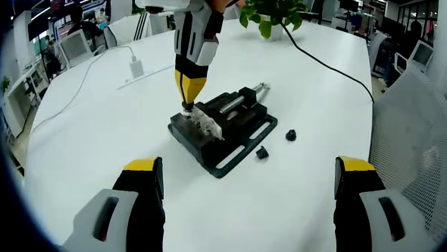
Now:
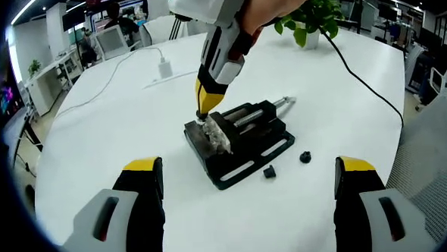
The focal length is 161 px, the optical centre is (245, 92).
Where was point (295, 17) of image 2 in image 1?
[260, 10]
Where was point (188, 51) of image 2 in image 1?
[155, 50]
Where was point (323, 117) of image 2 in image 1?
[299, 99]
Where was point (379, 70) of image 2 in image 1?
[344, 57]
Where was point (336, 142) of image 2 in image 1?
[314, 122]
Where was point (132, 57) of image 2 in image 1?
[101, 58]
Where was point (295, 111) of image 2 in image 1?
[271, 96]
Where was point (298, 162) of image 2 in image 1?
[285, 141]
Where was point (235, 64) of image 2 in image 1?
moved
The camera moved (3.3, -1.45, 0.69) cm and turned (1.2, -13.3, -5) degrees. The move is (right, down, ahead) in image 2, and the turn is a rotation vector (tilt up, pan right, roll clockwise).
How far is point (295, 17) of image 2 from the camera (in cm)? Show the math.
In image 1: (260, 10)
Lens distortion: too large to triangulate
Depth ~ 65.9 cm
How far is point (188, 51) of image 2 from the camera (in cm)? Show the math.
In image 1: (155, 50)
Lens distortion: too large to triangulate
Depth ~ 70.4 cm
